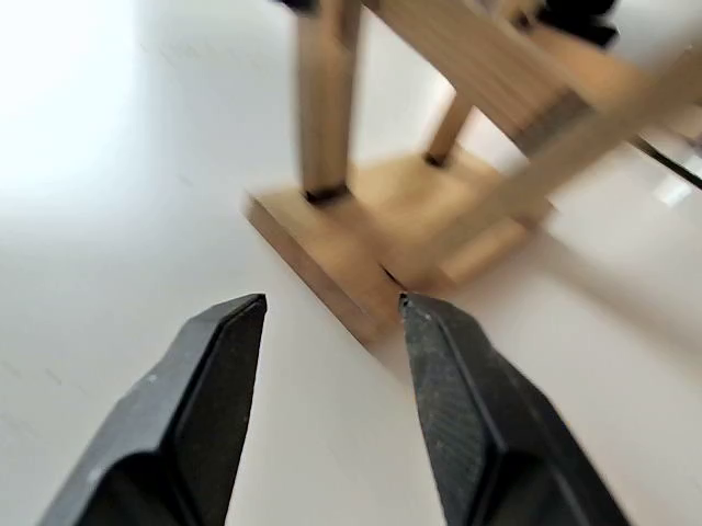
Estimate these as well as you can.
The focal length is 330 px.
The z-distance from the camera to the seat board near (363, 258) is 195 mm.
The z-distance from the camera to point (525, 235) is 281 mm.
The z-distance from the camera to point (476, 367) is 62 mm.
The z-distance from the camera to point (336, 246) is 197 mm.
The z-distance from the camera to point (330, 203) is 224 mm.
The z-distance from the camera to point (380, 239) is 210 mm.
